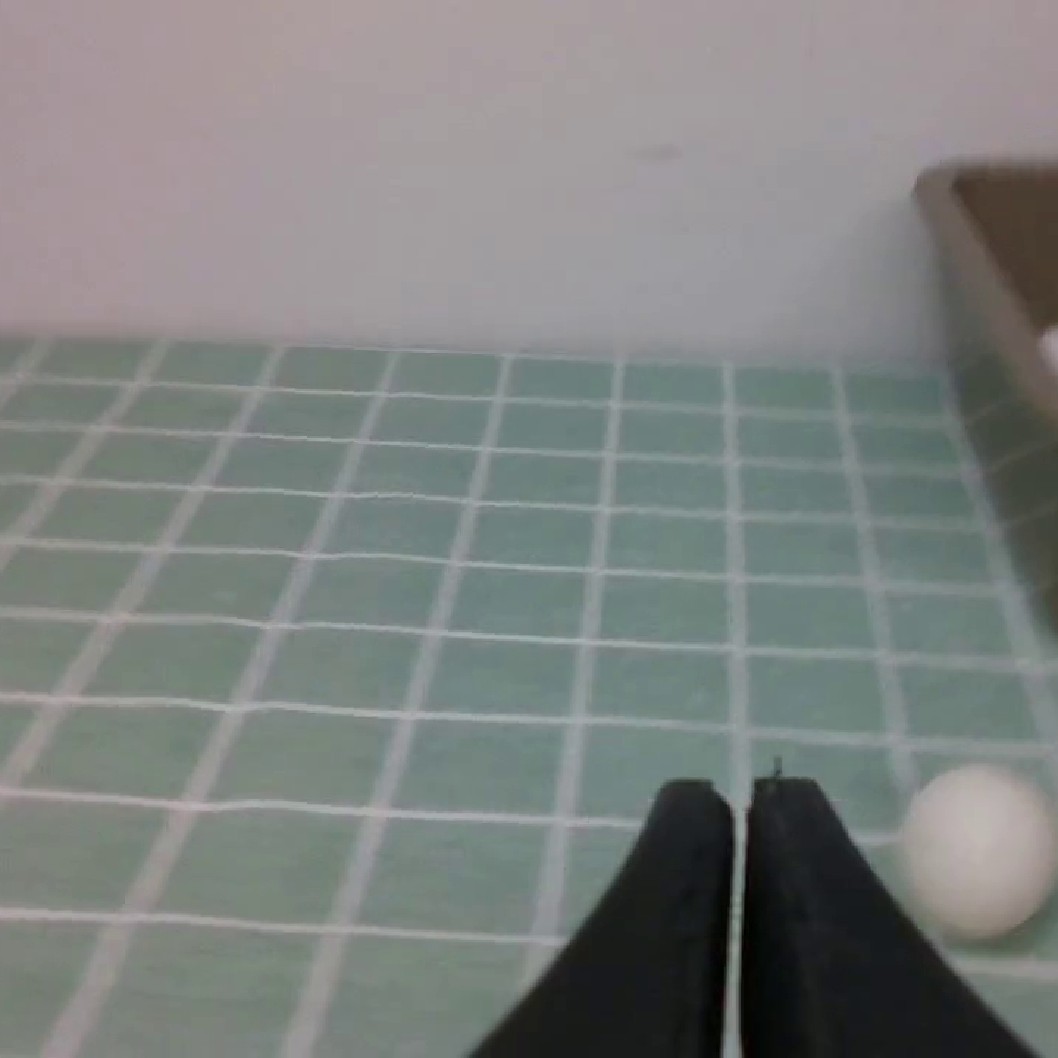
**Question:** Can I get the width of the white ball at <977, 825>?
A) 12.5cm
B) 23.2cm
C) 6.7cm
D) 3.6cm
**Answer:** D

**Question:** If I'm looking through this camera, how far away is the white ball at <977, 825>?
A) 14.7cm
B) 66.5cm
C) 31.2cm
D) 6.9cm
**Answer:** C

